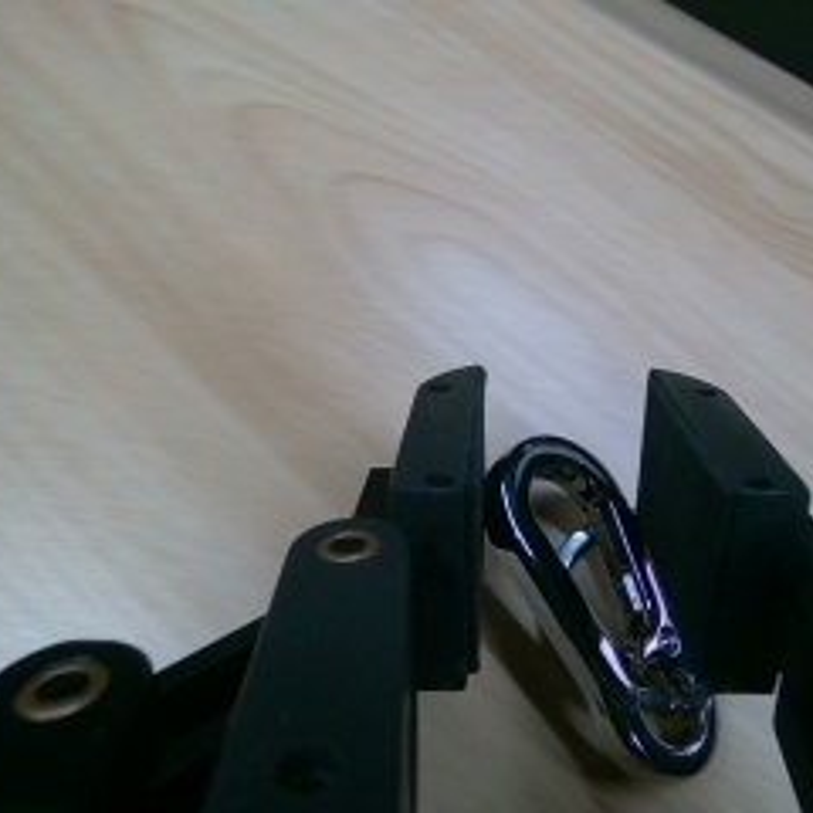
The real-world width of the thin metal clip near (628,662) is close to 0.6 in.
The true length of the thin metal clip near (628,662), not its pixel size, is 1.6 in.
